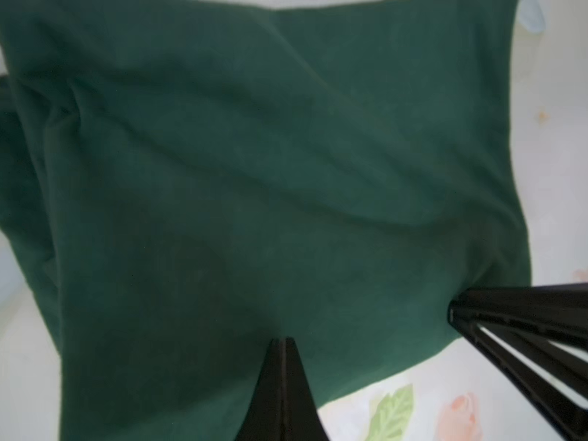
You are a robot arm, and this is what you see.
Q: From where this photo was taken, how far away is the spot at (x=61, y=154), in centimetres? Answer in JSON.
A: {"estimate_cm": 9.8}
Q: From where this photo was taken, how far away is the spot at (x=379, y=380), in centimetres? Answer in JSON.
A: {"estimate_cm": 16.2}
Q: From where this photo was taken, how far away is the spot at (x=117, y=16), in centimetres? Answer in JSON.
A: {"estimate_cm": 10.2}
